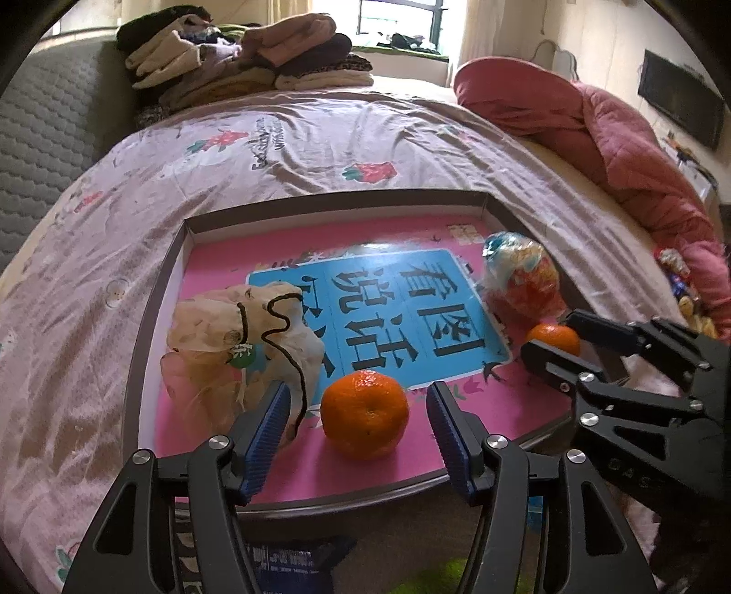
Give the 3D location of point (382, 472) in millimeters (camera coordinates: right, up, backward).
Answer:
(10, -78, -124)

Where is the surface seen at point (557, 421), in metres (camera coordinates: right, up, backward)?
(0.122, -0.067, -0.135)

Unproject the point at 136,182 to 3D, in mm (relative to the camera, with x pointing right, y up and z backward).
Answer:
(-354, 206, -304)

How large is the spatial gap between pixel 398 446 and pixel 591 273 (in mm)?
266

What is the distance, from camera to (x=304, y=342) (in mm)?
138

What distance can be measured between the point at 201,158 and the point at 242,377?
0.397 m

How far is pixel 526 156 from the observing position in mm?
394

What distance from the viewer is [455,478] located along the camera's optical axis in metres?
0.074

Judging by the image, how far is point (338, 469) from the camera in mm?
124

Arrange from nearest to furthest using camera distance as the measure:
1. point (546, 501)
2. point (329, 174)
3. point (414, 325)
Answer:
1. point (546, 501)
2. point (414, 325)
3. point (329, 174)

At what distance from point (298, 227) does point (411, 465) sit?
0.207 meters

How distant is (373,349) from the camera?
0.550 feet

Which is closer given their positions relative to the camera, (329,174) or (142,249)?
(142,249)

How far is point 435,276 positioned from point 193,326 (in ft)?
0.554

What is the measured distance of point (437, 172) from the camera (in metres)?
0.333

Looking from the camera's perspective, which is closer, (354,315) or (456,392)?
(456,392)

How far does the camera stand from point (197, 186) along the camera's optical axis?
287 millimetres

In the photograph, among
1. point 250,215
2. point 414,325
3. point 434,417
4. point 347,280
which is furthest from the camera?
point 250,215

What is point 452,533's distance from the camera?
4.08 inches

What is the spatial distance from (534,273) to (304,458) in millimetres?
173

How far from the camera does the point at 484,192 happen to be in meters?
0.256

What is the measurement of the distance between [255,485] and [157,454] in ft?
0.321

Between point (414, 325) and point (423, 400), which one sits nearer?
point (423, 400)
